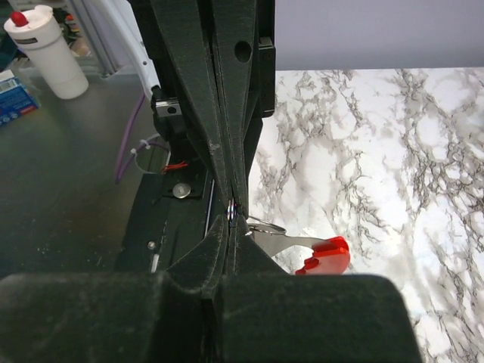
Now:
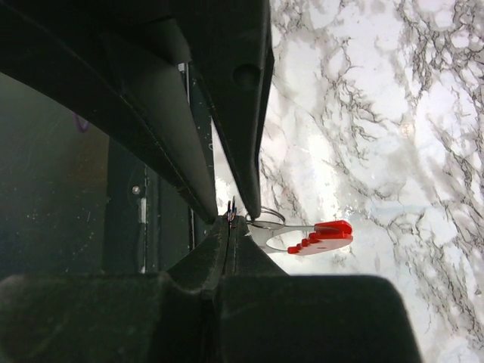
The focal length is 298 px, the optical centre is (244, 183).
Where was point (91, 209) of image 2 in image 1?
[102, 255]
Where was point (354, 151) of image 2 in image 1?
[358, 249]
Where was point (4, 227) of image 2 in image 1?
[10, 255]
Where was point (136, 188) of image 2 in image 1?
[152, 243]
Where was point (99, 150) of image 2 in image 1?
[124, 201]
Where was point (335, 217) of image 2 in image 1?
hidden
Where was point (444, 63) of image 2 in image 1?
[439, 188]
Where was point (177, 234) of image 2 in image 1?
hidden
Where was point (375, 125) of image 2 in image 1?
[379, 229]
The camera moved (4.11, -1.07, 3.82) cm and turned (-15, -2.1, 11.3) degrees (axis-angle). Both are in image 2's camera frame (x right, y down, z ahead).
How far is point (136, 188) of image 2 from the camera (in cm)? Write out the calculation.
Match in image 1: (152, 243)
Lens distortion: small
Without the rotation = (152, 243) rotated by (15, 2.1, -11.3) degrees = (171, 180)
Disparity in x = 171 - 136 = 35 px
Pixels from centre = 171 - 244 = -73 px
Depth = (focal length * move right - pixels from centre * move ahead) / disparity = (298 * 4.11 - (-73) * 3.82) / 35 = (1224.78 - (-278.86)) / 35 = 1503.64 / 35 = 43.0 cm
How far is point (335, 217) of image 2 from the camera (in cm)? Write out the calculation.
Match in image 1: hidden, so can't triangulate
Estimated depth ~ 36.0 cm
